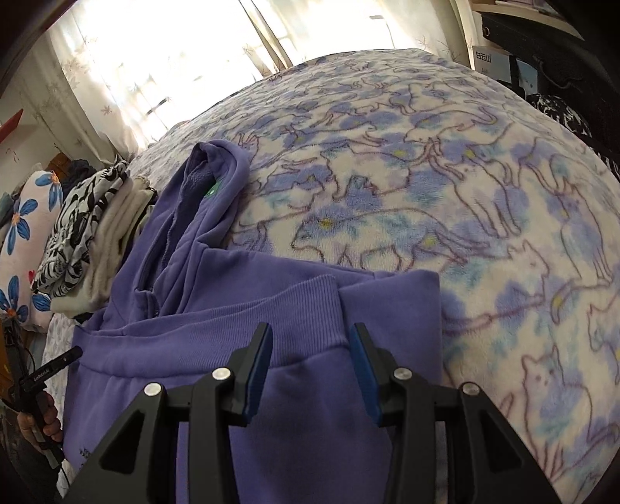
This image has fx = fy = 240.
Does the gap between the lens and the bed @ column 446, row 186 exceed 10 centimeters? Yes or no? yes
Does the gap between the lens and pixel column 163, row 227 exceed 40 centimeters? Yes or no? no
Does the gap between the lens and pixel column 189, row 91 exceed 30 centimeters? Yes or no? yes
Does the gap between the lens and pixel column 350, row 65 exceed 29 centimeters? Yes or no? yes
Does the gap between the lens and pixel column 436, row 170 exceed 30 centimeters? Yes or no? no
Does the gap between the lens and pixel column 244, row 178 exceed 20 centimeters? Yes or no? yes
